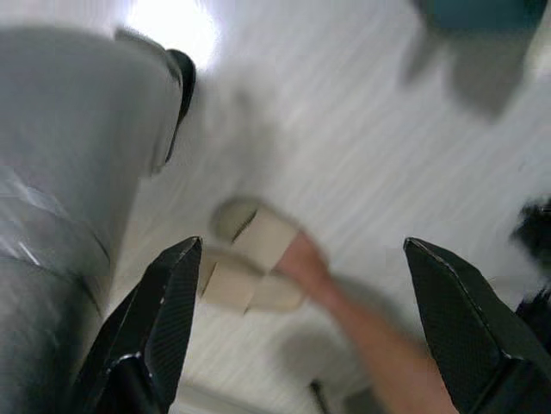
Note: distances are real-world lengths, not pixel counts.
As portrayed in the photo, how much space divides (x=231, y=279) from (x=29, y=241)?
56.6cm

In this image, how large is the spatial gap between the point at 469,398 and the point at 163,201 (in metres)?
0.554

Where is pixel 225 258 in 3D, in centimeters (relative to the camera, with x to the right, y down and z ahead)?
(-8.8, 10.1, 62.3)

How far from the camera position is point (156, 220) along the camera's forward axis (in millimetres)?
586

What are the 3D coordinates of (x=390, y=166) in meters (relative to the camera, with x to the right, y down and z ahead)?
(0.211, -0.064, 0.625)

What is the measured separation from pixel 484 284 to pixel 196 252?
3.05 inches

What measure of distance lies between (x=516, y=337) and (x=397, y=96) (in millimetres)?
575

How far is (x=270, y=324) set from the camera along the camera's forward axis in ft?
2.332

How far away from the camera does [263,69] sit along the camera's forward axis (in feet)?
1.765

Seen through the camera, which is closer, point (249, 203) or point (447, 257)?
point (447, 257)

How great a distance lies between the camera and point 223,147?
568 millimetres

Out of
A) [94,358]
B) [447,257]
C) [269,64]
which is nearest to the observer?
[94,358]

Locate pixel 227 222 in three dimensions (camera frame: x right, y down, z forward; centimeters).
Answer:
(-8.0, 3.6, 60.2)

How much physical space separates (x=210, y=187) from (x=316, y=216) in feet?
0.650

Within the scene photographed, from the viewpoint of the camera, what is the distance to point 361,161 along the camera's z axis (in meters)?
0.613

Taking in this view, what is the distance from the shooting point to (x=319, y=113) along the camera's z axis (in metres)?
0.573

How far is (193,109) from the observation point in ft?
1.784

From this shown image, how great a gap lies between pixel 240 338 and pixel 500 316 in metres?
0.696

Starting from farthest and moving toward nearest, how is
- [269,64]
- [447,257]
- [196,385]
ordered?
[196,385], [269,64], [447,257]

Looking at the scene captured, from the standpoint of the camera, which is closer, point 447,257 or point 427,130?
point 447,257

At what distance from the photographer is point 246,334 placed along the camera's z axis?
0.708 m

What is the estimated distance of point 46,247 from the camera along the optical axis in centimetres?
8.5
